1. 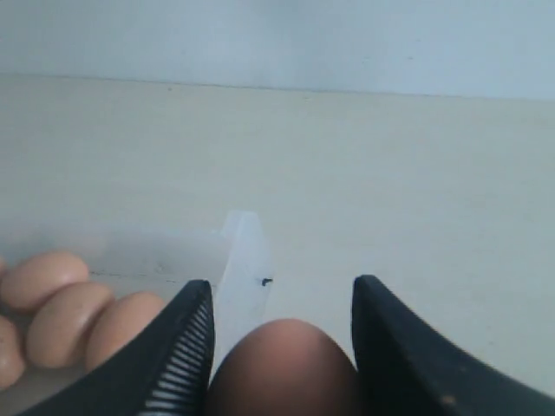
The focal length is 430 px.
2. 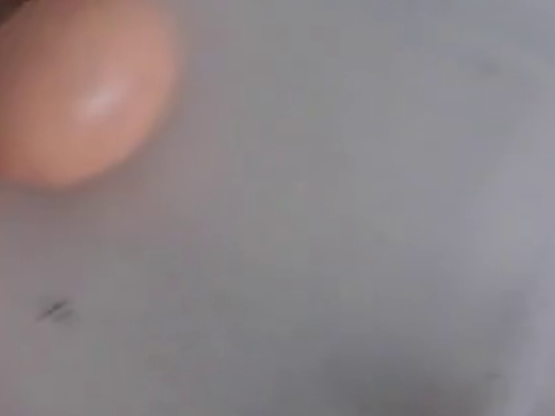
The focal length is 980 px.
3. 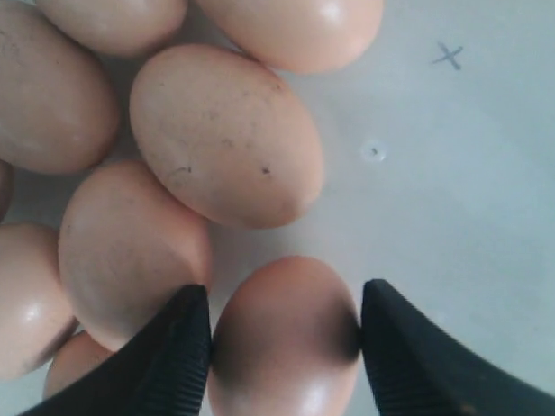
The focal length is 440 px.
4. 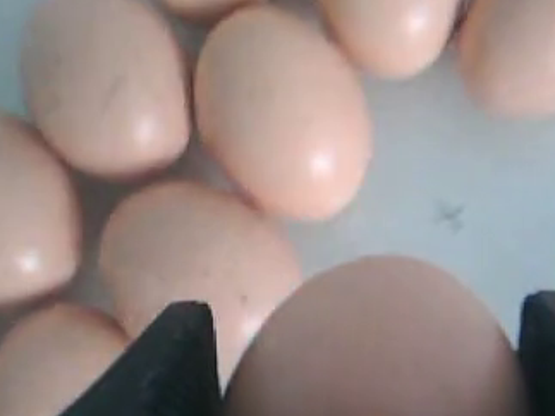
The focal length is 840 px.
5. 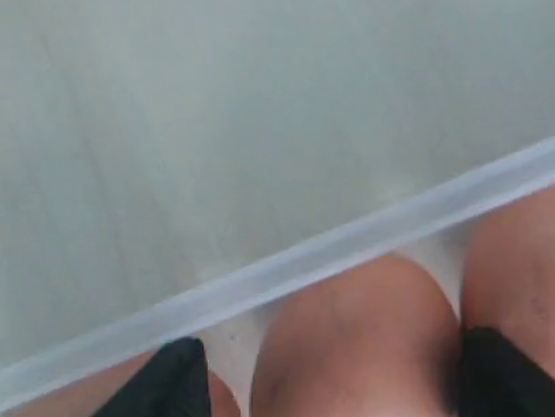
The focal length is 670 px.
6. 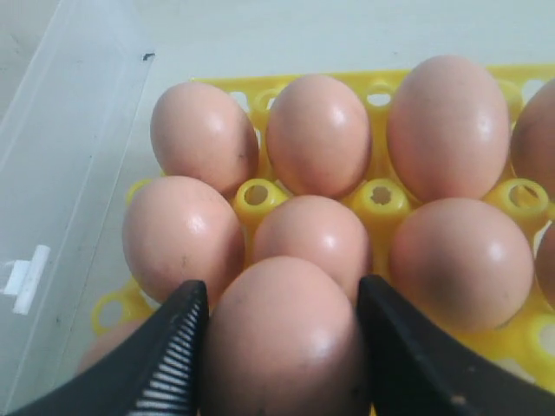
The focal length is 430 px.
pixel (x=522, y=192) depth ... 15 centimeters
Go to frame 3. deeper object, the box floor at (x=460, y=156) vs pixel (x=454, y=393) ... the box floor at (x=460, y=156)
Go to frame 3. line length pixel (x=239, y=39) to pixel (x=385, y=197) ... 7 centimeters
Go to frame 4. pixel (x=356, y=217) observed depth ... 25 centimeters
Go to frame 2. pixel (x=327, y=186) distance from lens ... 25 centimeters
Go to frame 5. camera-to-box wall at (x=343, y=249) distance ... 16 centimeters
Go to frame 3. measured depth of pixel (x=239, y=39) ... 11 centimeters
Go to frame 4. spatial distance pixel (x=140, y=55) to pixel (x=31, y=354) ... 8 centimeters
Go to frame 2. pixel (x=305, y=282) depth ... 25 centimeters
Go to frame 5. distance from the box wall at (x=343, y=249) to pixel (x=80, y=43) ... 8 centimeters
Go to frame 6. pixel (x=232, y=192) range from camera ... 17 centimeters
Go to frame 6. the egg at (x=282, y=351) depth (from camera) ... 9 centimeters
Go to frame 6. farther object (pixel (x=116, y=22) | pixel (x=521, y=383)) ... pixel (x=116, y=22)
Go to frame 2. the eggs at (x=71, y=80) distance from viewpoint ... 22 centimeters
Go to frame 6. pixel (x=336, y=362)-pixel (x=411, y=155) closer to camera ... pixel (x=336, y=362)
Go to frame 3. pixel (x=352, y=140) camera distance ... 14 centimeters
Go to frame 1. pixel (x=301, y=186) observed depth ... 38 centimeters
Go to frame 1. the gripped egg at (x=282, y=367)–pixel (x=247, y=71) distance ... 42 centimeters
